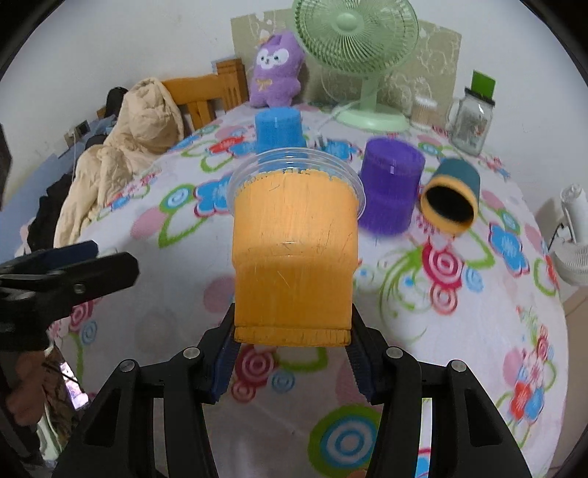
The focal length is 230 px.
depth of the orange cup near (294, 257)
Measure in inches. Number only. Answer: 3.3
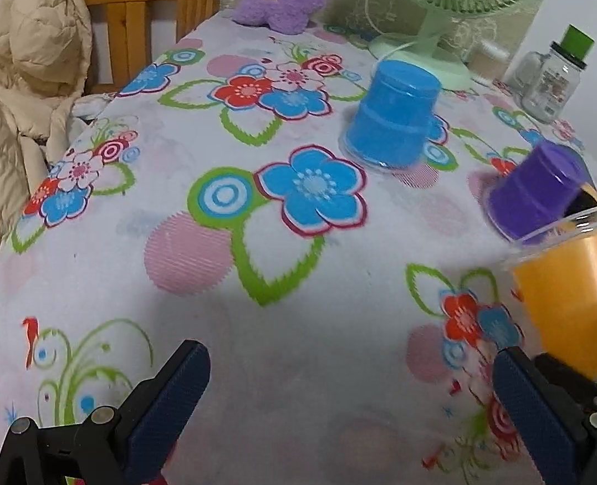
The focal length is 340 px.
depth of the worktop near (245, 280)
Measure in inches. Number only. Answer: 7.8
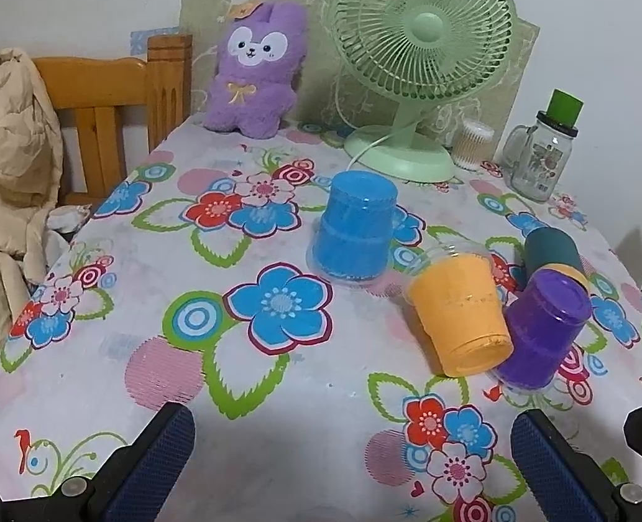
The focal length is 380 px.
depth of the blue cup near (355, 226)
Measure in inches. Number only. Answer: 11.7
